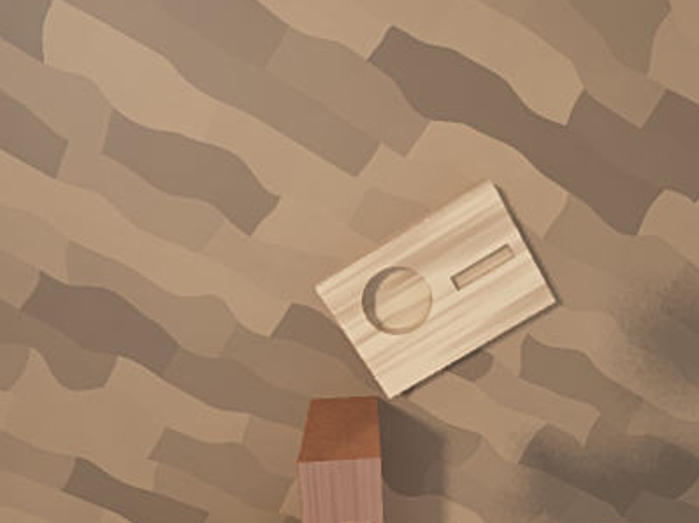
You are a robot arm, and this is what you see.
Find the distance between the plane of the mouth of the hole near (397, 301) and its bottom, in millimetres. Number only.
9

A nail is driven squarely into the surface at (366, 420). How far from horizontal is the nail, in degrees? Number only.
0

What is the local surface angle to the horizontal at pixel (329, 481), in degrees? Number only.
0

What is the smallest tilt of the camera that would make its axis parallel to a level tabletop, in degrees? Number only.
79

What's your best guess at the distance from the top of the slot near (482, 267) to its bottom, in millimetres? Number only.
5

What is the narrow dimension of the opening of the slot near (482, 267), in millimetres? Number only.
7

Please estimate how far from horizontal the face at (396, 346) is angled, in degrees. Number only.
0

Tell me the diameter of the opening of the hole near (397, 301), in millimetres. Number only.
28

